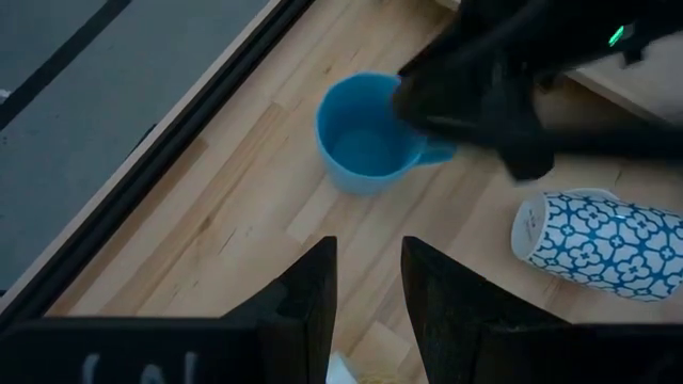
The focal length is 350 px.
If the robot picked up the light blue mug at (370, 145), it would carry it to the light-blue ceramic mug at (605, 241) by moving it to the right in the frame.
The light-blue ceramic mug at (605, 241) is the target; the vertical direction the light blue mug at (370, 145) needs to travel in the image is down.
